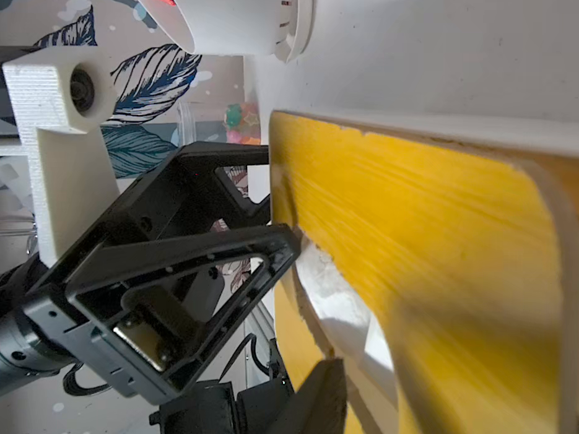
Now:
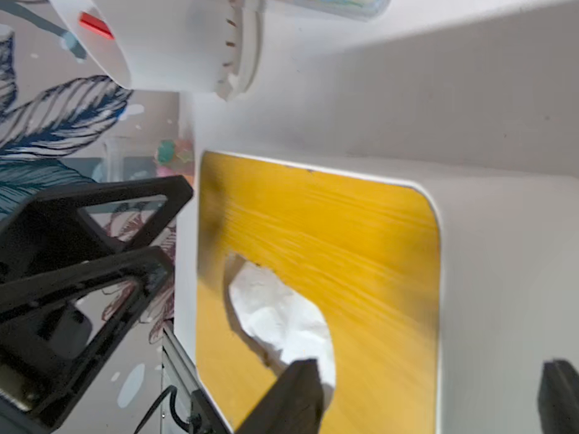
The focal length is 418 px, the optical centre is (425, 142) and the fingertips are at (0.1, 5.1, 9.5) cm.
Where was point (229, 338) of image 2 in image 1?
[298, 322]
